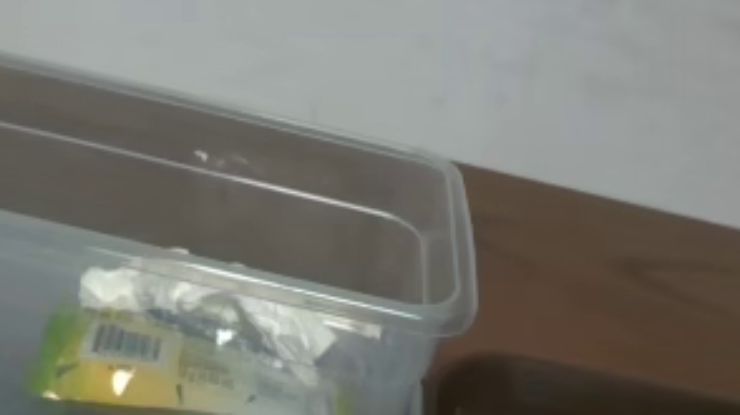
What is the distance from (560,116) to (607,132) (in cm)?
3.8

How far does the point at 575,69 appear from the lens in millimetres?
610

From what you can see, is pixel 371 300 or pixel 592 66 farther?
pixel 592 66

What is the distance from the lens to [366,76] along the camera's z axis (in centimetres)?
62.0

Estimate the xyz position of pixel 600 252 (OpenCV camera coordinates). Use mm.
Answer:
(147, 30, 547)

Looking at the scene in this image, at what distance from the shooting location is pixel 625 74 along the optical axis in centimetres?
61.0

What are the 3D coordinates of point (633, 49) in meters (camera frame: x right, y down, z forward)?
(0.183, -0.111, 0.601)

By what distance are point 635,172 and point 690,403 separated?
26.7cm

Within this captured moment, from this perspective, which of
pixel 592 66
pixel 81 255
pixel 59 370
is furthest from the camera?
pixel 592 66

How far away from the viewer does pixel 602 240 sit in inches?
22.15

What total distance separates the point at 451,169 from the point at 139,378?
0.160 meters

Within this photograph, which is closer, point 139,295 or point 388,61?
point 139,295

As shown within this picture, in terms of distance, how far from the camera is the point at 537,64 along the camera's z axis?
0.610 metres

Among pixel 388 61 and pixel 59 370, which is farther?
pixel 388 61

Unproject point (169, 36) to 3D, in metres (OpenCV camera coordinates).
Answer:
(-0.152, -0.129, 0.612)

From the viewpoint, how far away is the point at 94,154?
1.232 feet

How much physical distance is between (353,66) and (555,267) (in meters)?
0.216

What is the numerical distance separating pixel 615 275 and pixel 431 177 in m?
0.209

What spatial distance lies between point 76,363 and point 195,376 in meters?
0.044

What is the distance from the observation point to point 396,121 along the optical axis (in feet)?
2.087

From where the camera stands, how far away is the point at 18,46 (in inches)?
24.41

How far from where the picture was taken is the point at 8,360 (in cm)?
29.1

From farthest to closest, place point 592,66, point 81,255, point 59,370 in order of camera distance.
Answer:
point 592,66, point 59,370, point 81,255
